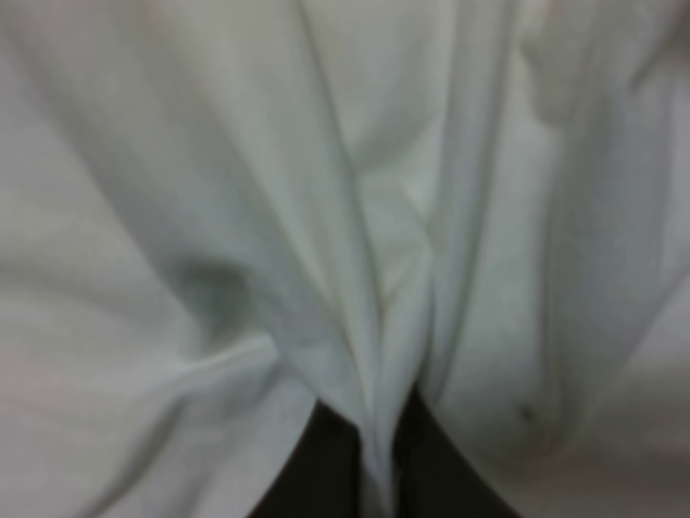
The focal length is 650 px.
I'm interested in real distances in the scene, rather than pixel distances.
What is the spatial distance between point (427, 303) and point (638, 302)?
0.037 metres

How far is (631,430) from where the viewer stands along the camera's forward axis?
105mm

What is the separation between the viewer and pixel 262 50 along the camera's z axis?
117 millimetres

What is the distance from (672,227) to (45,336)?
11.6 centimetres

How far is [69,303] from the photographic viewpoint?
125 millimetres

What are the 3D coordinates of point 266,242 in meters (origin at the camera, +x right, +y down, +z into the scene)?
(-0.014, -0.003, 0.118)

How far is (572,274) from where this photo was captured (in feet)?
0.389

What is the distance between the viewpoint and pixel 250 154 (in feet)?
0.389

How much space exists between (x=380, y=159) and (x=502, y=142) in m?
0.022

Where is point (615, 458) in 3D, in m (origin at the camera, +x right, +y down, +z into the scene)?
(0.045, 0.033, 0.110)

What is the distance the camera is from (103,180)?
4.80 inches

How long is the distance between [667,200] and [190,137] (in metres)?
0.085

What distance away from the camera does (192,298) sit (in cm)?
12.3

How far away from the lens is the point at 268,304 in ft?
0.393

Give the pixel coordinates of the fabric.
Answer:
(373, 358)
